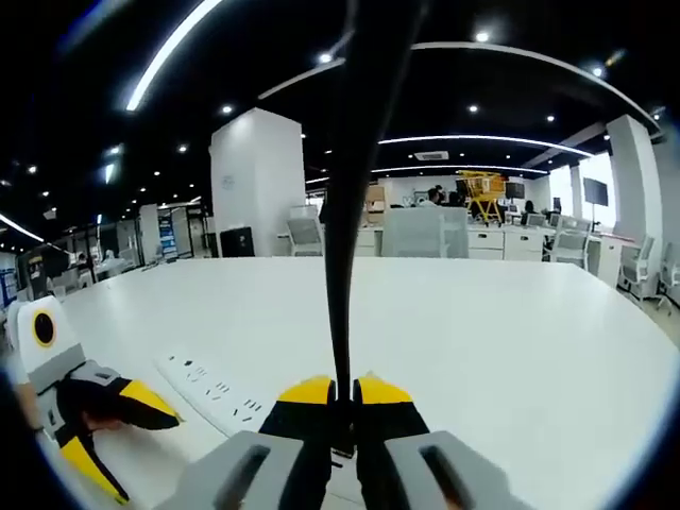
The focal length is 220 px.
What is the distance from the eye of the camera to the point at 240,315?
1.105 feet

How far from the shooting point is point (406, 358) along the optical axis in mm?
203

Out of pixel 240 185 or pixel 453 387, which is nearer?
pixel 453 387

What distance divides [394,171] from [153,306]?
589.8 cm

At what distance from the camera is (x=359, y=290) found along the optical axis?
0.41 m

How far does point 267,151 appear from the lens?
8.379ft

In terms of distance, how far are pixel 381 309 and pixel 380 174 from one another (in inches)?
231.56

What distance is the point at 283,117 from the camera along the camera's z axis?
269.2 cm

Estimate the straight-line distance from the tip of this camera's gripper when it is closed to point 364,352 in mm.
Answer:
101

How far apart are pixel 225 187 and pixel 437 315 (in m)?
3.26

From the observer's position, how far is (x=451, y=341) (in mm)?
218

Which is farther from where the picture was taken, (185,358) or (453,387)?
(185,358)

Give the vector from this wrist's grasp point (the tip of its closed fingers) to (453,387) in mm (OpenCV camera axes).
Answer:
(80, 43, 25)

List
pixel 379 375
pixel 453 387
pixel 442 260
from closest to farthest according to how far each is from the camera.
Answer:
pixel 453 387, pixel 379 375, pixel 442 260

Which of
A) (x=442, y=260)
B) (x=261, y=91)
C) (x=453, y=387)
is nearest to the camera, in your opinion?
(x=453, y=387)

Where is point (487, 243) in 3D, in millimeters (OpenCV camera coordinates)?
(1235, -224, 1630)

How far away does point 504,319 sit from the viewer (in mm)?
238

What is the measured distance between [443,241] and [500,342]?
926mm

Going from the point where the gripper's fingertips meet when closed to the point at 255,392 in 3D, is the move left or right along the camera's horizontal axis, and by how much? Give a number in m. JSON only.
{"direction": "left", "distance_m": 0.089}

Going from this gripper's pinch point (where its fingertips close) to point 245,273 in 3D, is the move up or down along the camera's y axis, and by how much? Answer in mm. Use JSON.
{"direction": "up", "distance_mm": 44}

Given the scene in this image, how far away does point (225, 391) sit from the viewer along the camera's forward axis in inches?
6.44

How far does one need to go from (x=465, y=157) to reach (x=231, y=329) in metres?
6.62

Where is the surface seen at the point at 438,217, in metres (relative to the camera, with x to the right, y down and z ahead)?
(0.480, -0.266, 1.038)

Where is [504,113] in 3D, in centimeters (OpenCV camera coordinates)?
(299.3, -291.9, 256.0)

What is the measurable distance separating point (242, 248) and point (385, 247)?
1.94m

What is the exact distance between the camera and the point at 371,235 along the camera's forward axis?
2116 mm

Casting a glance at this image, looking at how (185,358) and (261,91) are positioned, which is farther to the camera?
(261,91)
